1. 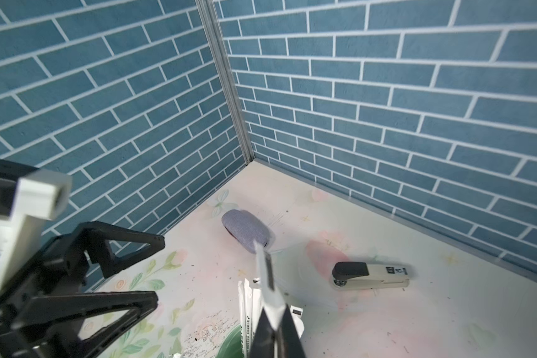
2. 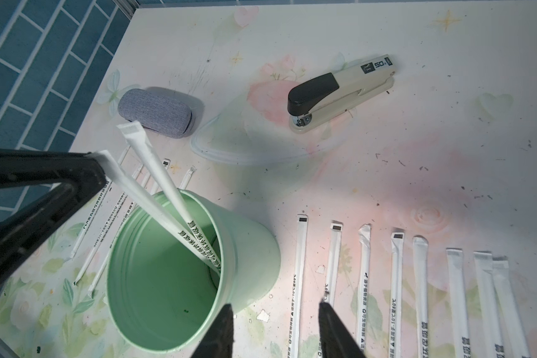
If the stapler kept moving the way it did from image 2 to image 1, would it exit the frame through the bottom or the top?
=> The bottom
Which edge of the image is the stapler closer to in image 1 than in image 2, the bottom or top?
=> Bottom
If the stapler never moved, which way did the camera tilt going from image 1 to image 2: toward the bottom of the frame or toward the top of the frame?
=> Toward the bottom of the frame
